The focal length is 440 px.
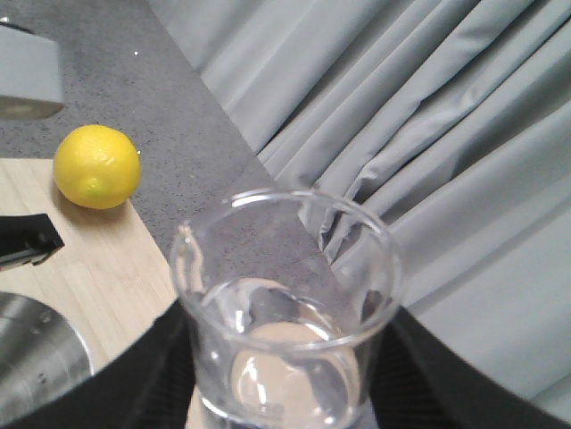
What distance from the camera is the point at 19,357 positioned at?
4.94 inches

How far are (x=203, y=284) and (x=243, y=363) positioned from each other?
0.022 m

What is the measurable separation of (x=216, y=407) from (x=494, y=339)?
576mm

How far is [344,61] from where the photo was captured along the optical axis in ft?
2.267

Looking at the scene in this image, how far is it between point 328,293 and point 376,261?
0.114 feet

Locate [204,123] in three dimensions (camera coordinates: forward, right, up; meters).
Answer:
(0.687, -0.132, 0.127)

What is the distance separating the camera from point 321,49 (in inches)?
26.54

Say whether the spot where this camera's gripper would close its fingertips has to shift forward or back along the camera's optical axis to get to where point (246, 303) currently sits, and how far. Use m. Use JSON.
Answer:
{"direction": "forward", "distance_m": 0.021}

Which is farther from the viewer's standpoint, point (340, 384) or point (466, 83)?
point (466, 83)

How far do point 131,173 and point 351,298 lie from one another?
272mm

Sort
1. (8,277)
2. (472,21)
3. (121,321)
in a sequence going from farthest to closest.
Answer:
1. (472,21)
2. (121,321)
3. (8,277)

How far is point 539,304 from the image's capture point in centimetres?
56.4

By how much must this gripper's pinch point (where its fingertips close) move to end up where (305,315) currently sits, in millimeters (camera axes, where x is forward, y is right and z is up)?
(19, 5, -3)

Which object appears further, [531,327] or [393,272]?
[531,327]

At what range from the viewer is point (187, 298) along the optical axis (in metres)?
0.087

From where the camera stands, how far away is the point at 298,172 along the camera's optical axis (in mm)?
703

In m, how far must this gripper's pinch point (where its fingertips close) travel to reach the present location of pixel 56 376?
0.070

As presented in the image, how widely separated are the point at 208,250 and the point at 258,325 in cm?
4.2

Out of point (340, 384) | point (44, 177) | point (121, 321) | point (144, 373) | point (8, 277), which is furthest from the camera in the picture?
point (44, 177)

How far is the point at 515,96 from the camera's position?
539 mm

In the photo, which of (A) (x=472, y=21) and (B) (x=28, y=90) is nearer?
(B) (x=28, y=90)

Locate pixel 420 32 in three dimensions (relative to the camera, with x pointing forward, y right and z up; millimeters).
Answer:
(585, 176, 229)

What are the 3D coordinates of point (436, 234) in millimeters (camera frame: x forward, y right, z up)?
(617, 208, -42)

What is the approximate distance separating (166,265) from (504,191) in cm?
44.0

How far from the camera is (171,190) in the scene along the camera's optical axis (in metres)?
0.509

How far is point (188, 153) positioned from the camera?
594 mm

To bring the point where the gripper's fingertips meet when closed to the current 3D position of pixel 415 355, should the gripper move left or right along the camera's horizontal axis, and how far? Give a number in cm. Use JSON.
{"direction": "right", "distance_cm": 2.4}
